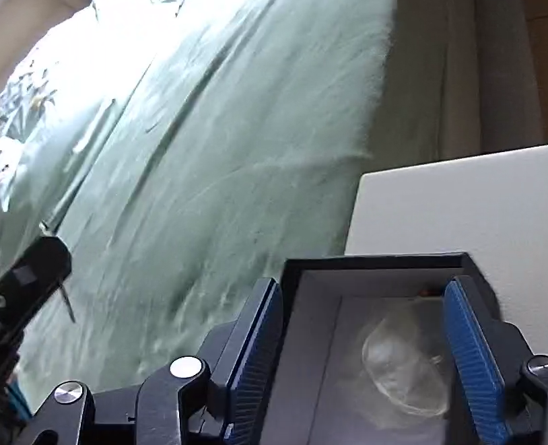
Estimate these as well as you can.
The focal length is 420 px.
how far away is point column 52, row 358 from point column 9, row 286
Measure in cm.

around 49.7 cm

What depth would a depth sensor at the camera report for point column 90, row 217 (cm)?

around 68.1 cm

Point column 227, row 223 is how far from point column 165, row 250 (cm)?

around 9.4 cm

